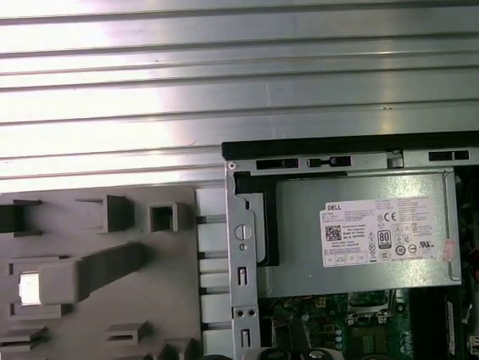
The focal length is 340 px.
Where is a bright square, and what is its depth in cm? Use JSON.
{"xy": [30, 288], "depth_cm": 35.3}
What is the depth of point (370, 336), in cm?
35.9
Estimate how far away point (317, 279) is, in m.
0.221
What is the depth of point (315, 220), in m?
0.222
